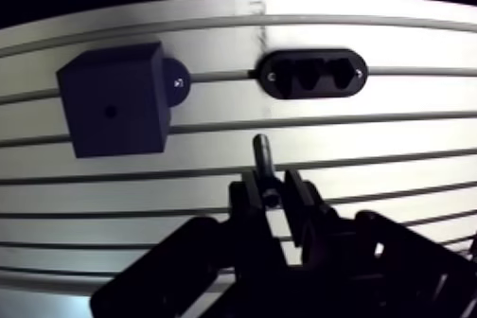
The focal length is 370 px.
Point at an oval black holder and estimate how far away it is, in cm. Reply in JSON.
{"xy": [313, 71], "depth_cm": 29.2}
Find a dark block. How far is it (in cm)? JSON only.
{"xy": [112, 100], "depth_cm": 26.3}
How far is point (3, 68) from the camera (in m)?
0.320
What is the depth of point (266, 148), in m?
0.199
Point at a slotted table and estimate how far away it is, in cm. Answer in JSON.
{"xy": [413, 129], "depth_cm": 34.6}
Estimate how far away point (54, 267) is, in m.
0.447
